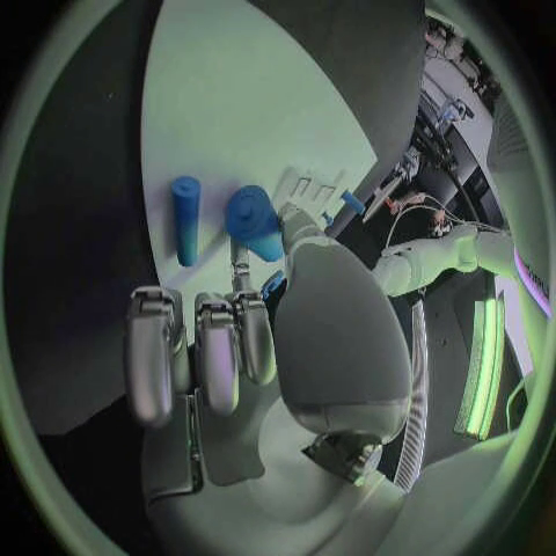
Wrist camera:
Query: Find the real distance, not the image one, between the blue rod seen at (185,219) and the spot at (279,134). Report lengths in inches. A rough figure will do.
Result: 3 in
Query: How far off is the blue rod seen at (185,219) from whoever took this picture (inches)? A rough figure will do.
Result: 3 in
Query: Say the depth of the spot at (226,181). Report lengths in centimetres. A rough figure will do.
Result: 9 cm
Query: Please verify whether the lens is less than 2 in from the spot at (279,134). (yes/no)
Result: no
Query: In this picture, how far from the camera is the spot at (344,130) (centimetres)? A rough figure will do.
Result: 12 cm
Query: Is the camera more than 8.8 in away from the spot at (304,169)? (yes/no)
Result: no
